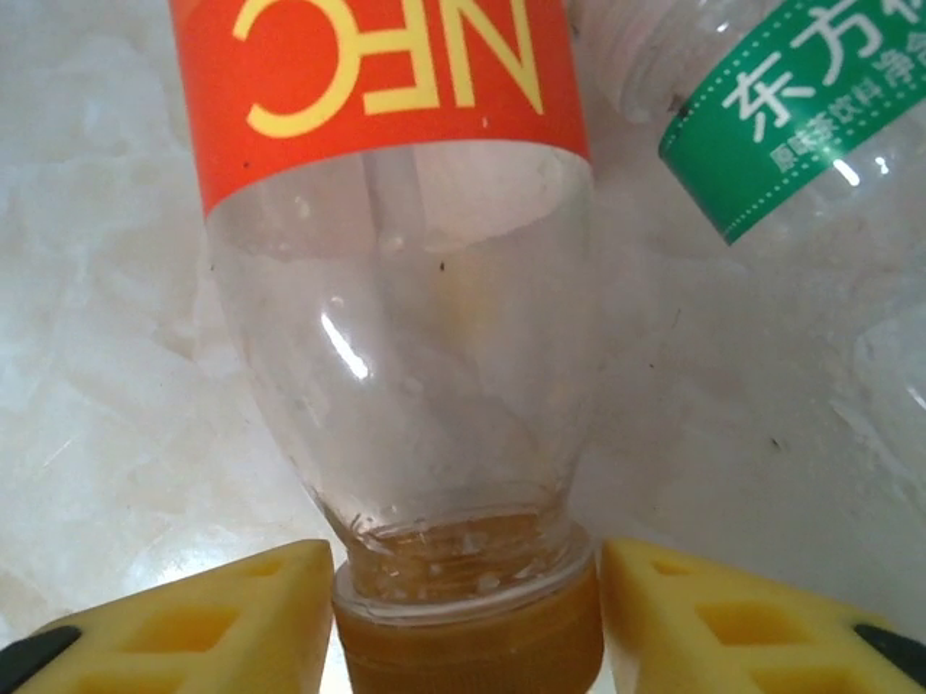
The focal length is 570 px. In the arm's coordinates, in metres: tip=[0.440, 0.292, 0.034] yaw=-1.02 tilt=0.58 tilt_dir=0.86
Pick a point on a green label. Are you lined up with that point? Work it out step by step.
Green label: pixel (810, 116)
Spot straight below the gripper: (467, 568)
Gap right in the picture: about 0.045 m
Gap up in the picture: about 0.060 m
Picture right, in the arm's axes = (cos(yaw), sin(yaw)) = (cos(-1.02), sin(-1.02)) = (0.523, -0.852)
Picture up, in the arm's axes = (-sin(yaw), cos(yaw)) = (0.852, 0.523)
Move = gap right * picture right + gap up * picture up = 0.045 * (0.523, -0.852) + 0.060 * (0.852, 0.523) = (0.075, -0.007) m
Target = tip + move = (0.440, 0.292) + (0.075, -0.007) = (0.515, 0.285) m
Length of the move = sqrt(0.075^2 + (-0.007)^2) = 0.075 m
Lined up (within 0.02 m)? 0.075 >= 0.02, so no
